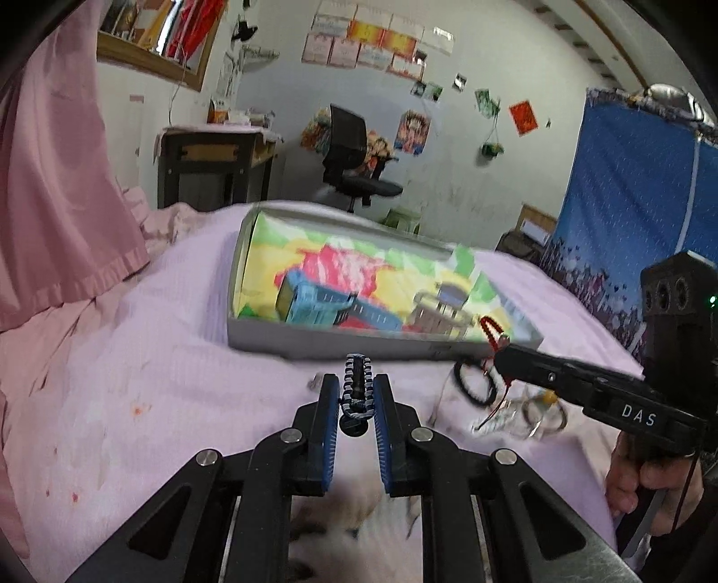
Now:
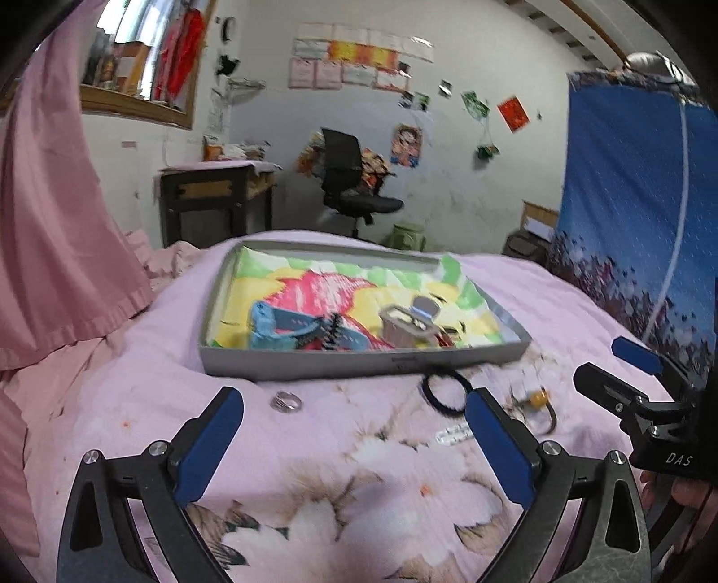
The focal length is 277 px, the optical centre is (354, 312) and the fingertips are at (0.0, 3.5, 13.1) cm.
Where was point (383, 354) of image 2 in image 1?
[425, 340]
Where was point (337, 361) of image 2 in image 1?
[379, 344]
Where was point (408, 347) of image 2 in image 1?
[439, 334]
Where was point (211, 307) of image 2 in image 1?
[234, 274]
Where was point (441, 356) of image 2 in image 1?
[469, 347]
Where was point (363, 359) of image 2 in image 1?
[405, 344]
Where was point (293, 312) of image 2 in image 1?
[322, 287]
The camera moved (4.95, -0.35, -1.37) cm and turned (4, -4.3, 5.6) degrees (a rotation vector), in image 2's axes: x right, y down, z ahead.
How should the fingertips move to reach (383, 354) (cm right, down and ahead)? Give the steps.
Match in image 1: (425, 340)
Lens distortion: small
Corrected for the turn = (425, 340) rotated by (-4, 4.3, -5.6) degrees = (452, 352)
Disparity in x = 452 - 383 = 69 px
Pixels from centre = 452 - 354 = 98 px
Depth = (focal length * move right - pixels from centre * move ahead) / disparity = (277 * 4.95 - 98 * (-1.37)) / 69 = (1371.15 - (-134.26)) / 69 = 1505.41 / 69 = 21.8 cm
Right of the camera = (x - centre x) * depth / focal length = (383 - 354) * 21.8 / 277 = 2.3 cm
Down from the camera = (y - centre y) * depth / focal length = (354 - 312) * 21.8 / 277 = 3.3 cm
From the fingertips = (right, down, depth) - fingertips = (2.3, 3.3, 21.8) - (0.0, 3.5, 13.1) = (2.3, -0.2, 8.7) cm
Between the fingers? no
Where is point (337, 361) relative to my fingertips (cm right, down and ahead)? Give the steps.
Match in image 1: (379, 344)
Lens distortion: small
Corrected for the turn = (379, 344) rotated by (-4, 4.3, -5.6) degrees = (405, 361)
Disparity in x = 405 - 337 = 68 px
Pixels from centre = 405 - 354 = 51 px
Depth = (focal length * move right - pixels from centre * move ahead) / disparity = (277 * 4.95 - 51 * (-1.37)) / 68 = (1371.15 - (-69.87)) / 68 = 1441.02 / 68 = 21.2 cm
Right of the camera = (x - centre x) * depth / focal length = (337 - 354) * 21.2 / 277 = -1.3 cm
Down from the camera = (y - centre y) * depth / focal length = (361 - 312) * 21.2 / 277 = 3.8 cm
From the fingertips = (right, down, depth) - fingertips = (-1.3, 3.8, 21.2) - (0.0, 3.5, 13.1) = (-1.3, 0.3, 8.1) cm
Between the fingers? no
